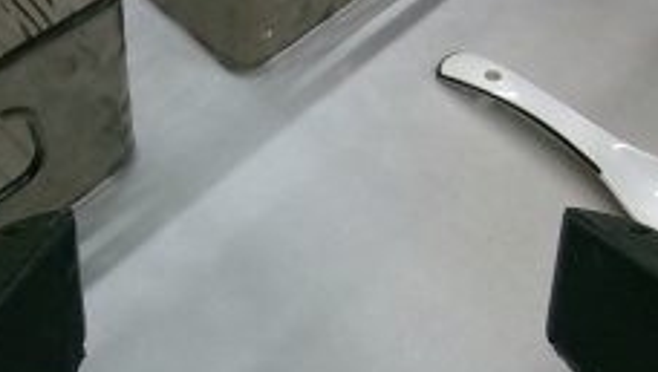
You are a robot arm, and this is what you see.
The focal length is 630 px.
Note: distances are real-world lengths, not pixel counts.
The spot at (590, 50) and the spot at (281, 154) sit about 14.3 cm from each other.
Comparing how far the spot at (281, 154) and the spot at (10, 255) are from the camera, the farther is the spot at (281, 154).
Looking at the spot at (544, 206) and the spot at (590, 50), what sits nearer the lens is the spot at (544, 206).
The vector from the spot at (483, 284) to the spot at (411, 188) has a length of 4.0 cm.
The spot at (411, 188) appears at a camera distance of 22.1 cm.
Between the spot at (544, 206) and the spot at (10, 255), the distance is 19.0 cm.
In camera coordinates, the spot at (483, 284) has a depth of 20.8 cm.
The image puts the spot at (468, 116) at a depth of 24.1 cm.
